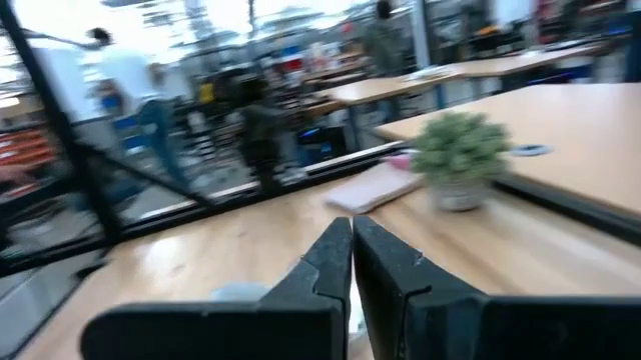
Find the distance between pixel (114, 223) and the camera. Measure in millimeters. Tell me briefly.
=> It's roughly 732 millimetres from the lens.
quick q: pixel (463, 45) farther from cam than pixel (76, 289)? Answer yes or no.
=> Yes
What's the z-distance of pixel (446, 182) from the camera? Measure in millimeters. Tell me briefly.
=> I'd say 479 millimetres.
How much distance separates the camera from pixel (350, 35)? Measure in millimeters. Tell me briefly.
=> Depth: 3709 millimetres.
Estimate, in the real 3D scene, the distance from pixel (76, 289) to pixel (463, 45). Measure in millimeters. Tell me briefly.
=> My estimate is 4080 millimetres.
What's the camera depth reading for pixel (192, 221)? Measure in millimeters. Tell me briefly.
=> I'd say 693 millimetres.
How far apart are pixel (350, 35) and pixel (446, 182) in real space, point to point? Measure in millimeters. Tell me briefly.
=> Looks like 3638 millimetres.
